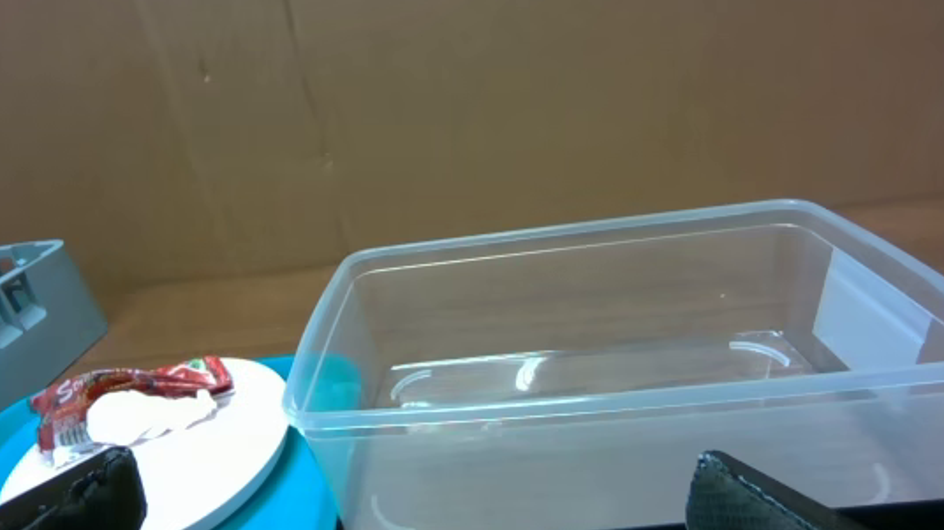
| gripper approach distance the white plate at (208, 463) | 8.4 inches. |
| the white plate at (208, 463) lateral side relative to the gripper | Left. |
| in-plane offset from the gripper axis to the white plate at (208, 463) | Left by 5.3 inches, down by 7.8 inches. |
